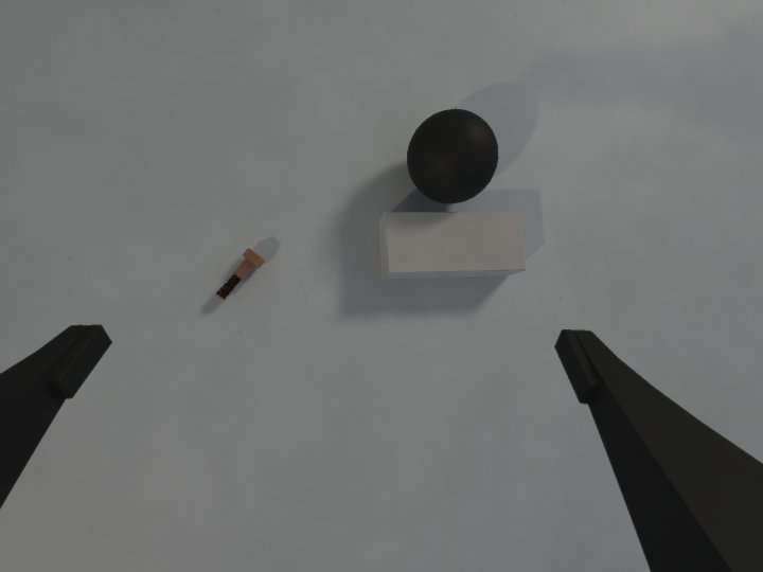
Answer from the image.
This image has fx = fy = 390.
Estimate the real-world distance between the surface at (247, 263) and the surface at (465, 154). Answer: 15 cm
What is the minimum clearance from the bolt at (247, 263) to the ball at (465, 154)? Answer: 11 cm
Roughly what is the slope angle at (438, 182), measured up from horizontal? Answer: 65 deg
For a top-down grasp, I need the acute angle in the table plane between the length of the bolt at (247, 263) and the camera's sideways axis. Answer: 52 deg
